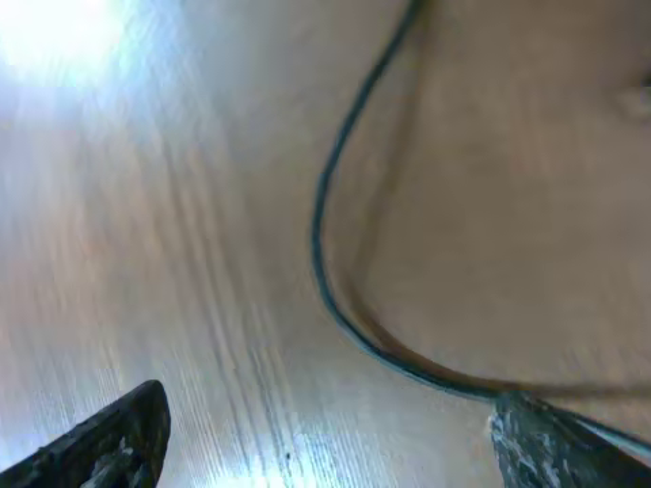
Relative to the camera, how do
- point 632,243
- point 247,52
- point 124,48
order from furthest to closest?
point 124,48 → point 247,52 → point 632,243

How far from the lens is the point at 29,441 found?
274 mm

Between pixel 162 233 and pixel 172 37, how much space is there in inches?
4.18

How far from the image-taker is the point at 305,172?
0.715 feet

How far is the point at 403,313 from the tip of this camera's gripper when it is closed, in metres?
0.118

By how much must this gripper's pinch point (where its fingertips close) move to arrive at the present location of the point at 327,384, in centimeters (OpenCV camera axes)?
(0.0, 3.5, 12.4)

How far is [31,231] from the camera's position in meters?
0.268

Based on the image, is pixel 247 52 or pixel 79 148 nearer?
pixel 247 52

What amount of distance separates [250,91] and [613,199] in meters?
0.176

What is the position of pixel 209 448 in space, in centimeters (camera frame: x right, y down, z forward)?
(-6.3, 11.0, 23.8)

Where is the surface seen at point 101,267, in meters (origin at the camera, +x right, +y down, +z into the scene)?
(-0.129, 0.014, 0.254)

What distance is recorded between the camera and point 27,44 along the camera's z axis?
0.264 meters

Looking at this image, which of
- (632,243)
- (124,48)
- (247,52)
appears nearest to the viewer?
(632,243)

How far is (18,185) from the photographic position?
0.269 meters

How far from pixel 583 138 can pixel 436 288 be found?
3.53 inches

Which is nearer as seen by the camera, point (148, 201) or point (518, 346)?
point (518, 346)

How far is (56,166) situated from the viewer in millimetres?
261

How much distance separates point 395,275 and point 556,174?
8.3 centimetres

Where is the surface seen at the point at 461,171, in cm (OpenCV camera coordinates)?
(6.2, -3.3, 19.8)

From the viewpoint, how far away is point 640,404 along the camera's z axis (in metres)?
0.181

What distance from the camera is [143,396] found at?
0.278 ft

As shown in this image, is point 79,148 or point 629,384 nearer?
point 629,384

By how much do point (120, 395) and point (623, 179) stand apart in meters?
0.277

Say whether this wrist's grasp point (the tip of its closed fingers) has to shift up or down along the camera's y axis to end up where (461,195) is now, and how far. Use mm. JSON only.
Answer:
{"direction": "up", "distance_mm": 56}

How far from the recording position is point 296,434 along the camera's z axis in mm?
224

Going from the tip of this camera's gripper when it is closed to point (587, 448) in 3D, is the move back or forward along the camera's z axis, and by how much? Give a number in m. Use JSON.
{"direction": "back", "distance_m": 0.031}

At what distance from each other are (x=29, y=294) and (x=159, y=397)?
0.757ft
